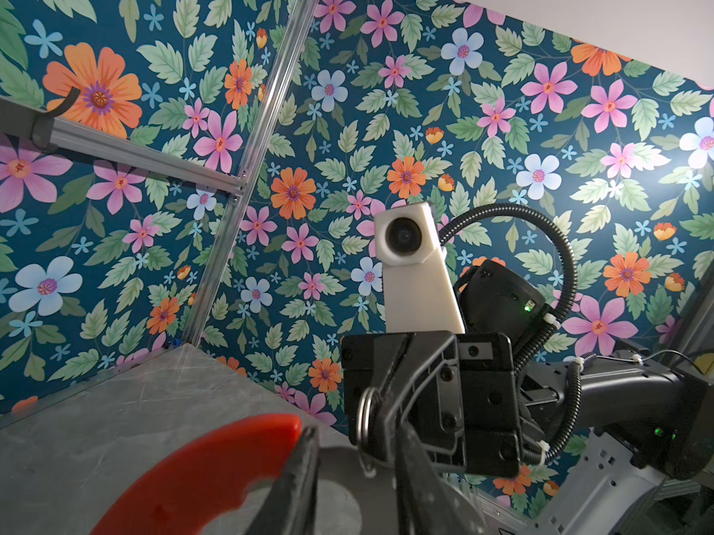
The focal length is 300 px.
- Is the distance from the camera to the point at x=680, y=127 greater than the distance to the point at x=22, y=208?
- Yes
- Is the distance from the camera to the point at x=231, y=106 greater than the distance to the point at x=101, y=133?
- Yes
- Is the distance from the camera to the point at x=505, y=377 greater than the distance to the point at x=495, y=51?
- No
- Tell me the distance between the camera and the point at x=710, y=430.
- Around 30.8 centimetres
